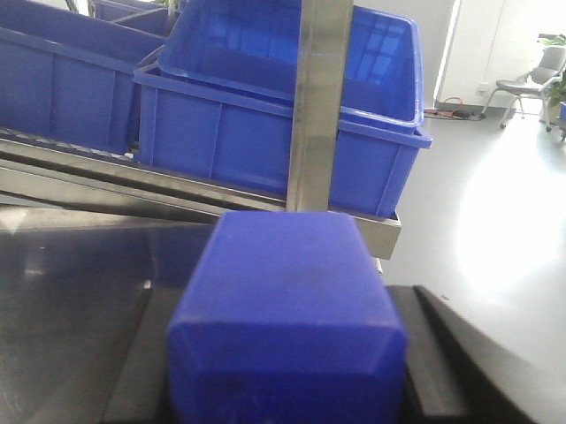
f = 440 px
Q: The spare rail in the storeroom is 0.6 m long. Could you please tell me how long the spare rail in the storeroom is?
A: 0.6 m
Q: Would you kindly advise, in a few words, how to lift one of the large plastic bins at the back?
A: Grip the rim, keep it level
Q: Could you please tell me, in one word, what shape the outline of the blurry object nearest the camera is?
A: Octagonal
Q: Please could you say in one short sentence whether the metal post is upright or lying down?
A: The metal post is upright.
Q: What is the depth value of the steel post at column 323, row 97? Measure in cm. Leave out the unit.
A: 57.9
